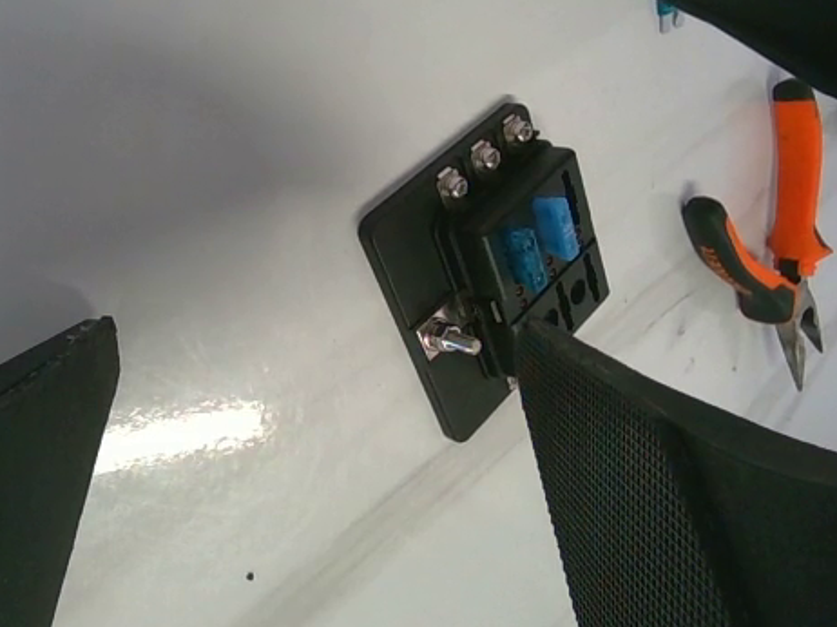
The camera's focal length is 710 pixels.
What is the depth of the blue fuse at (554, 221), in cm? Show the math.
Actual size ≈ 1.8 cm
Edge pixels: (549, 199), (563, 259)
Apparent size = √((563 − 549)² + (259 − 199)²) = 62 px
Depth = focal length × actual size / apparent size = 710 × 1.8 / 62 = 20.6 cm
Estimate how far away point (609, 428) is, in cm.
10.2
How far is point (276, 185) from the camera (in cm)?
17.1
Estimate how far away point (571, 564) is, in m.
0.119
